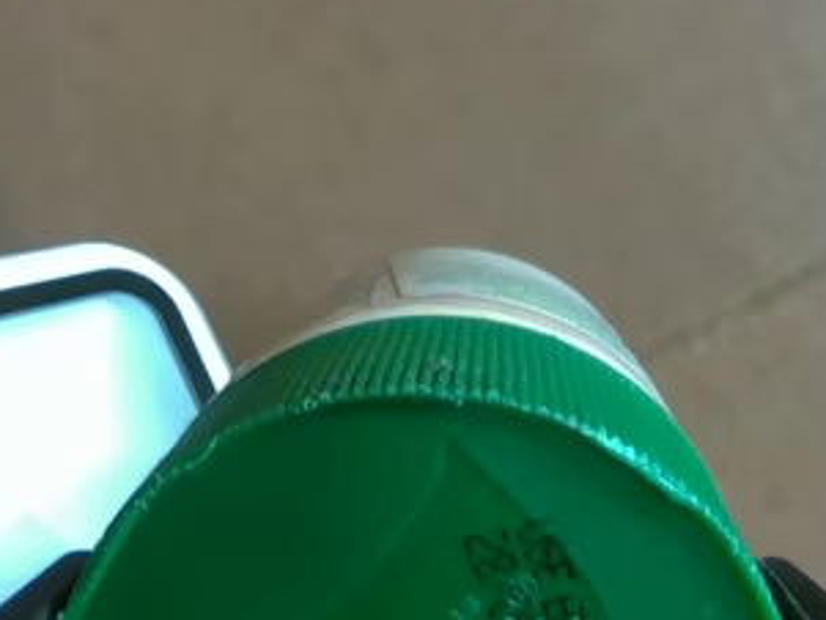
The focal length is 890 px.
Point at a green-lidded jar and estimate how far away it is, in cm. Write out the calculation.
Pixel: (423, 582)
Edge pixels: (122, 513), (728, 513)
Apparent size = 728 - 122 = 606 px
Real size ≈ 4.7 cm
Depth = focal length * real size / apparent size = 890 * 4.7 / 606 = 6.9 cm
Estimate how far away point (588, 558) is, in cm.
6.9
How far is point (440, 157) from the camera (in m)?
0.24
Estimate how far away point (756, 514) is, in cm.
22.0
